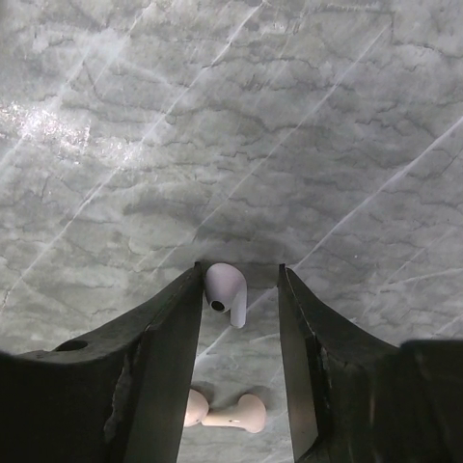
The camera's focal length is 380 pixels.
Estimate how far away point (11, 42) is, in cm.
11.3
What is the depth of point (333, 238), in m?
0.148
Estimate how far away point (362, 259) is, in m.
0.153
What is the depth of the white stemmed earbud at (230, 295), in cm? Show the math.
Real size ≈ 1.6 cm
Opposite edges: (206, 295), (246, 295)
Size in pixels = 246 - 206 = 40 px
Distance = focal length * real size / size in pixels = 380 * 1.6 / 40 = 15.2 cm
